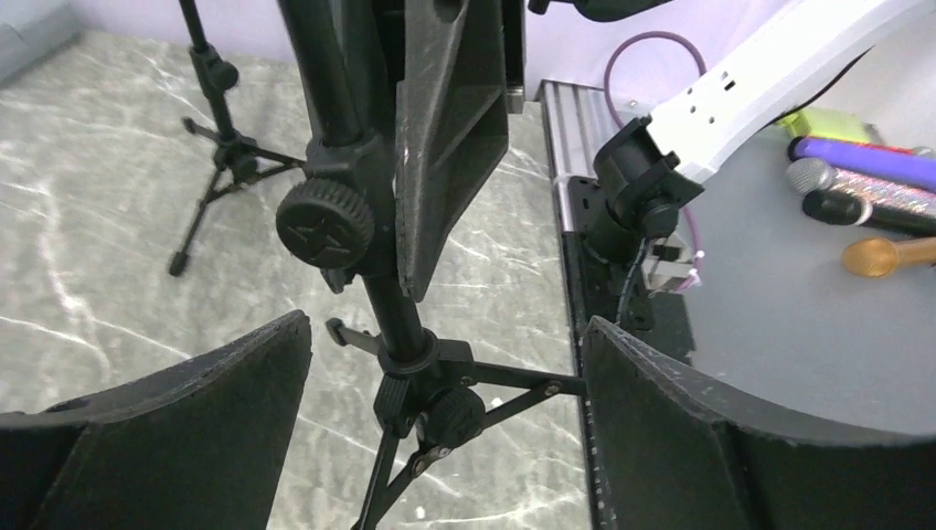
the black knob at pixel (322, 214) sideways distance from gripper	2.6 centimeters left
depth of the black knob at pixel (322, 214)	10.7 centimeters
